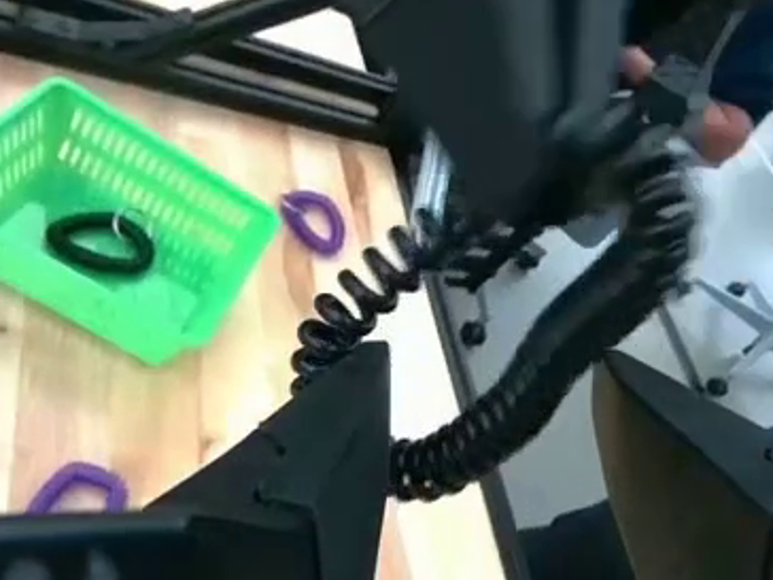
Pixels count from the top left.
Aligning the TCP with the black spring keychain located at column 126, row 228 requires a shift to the left.
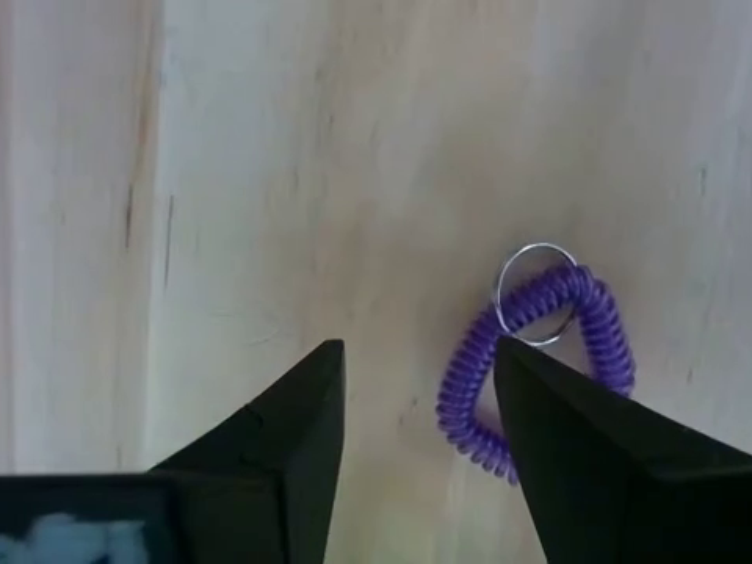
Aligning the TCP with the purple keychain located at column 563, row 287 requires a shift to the right.
